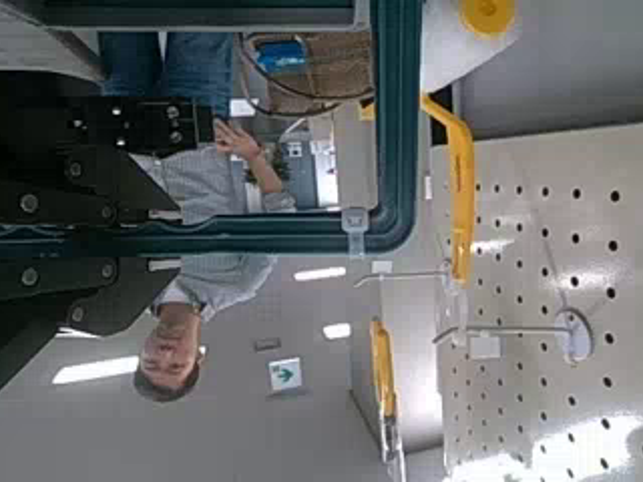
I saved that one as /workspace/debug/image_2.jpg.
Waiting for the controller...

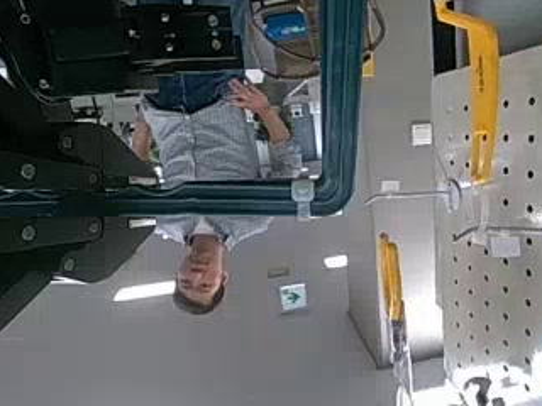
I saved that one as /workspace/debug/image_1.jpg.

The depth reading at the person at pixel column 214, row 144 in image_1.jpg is 1.36m.
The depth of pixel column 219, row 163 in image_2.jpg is 1.35m.
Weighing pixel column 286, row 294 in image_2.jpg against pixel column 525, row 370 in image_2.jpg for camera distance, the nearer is pixel column 525, row 370 in image_2.jpg.
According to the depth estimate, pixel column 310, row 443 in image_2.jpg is 2.98m from the camera.
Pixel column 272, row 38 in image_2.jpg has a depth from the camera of 2.20m.
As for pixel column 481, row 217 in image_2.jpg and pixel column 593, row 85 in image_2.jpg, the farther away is pixel column 481, row 217 in image_2.jpg.
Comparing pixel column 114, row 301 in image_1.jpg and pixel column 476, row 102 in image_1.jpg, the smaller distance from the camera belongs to pixel column 476, row 102 in image_1.jpg.
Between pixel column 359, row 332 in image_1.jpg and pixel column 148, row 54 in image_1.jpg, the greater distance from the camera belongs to pixel column 359, row 332 in image_1.jpg.
